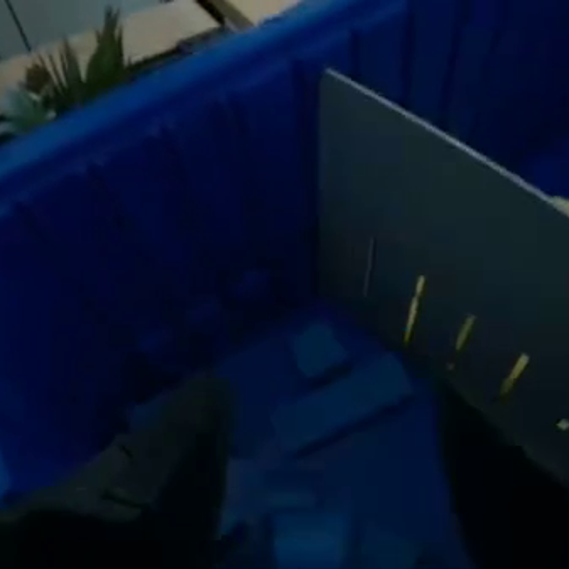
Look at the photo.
Is the end effector positioned to the right of the blue block at (x=373, y=389)? (Y/N)
=> N.
Is 100 millimeters of forward travel too little to carry the fingertips to the point where they line up with the blue block at (x=373, y=389)? (Y/N)
=> Y.
